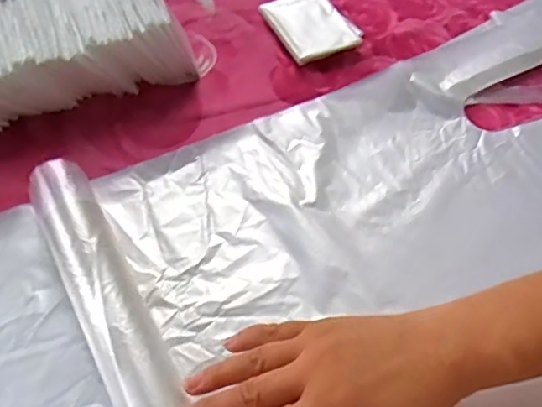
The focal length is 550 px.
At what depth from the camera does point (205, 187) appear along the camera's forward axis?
42.2cm

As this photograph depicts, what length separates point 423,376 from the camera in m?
0.27

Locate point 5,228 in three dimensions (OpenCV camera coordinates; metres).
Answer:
(-0.187, 0.018, 0.394)

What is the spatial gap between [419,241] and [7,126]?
33.6 centimetres

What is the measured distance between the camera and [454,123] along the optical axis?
0.46m

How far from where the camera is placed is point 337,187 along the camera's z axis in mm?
423

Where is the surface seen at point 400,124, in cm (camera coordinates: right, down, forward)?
(10.7, -6.4, 45.8)

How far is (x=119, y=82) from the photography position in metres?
0.47

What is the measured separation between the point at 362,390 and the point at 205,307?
0.441 feet

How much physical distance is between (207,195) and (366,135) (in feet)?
0.46

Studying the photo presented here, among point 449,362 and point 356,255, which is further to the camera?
point 356,255

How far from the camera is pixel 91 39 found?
1.429 feet

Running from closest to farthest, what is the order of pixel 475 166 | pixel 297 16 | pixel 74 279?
pixel 74 279 → pixel 475 166 → pixel 297 16

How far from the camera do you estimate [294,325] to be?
1.044ft

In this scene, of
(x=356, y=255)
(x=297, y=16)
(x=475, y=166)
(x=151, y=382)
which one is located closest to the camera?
(x=151, y=382)

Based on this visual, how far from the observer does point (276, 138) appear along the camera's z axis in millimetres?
446

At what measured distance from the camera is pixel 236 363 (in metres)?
0.30

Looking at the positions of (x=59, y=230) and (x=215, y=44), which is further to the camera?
(x=215, y=44)

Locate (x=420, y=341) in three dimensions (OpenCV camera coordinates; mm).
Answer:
(79, 73, 287)

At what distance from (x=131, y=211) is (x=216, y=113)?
0.11 meters

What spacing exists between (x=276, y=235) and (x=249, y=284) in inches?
1.69

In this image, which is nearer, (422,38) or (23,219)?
(23,219)

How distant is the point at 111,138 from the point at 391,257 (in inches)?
9.42
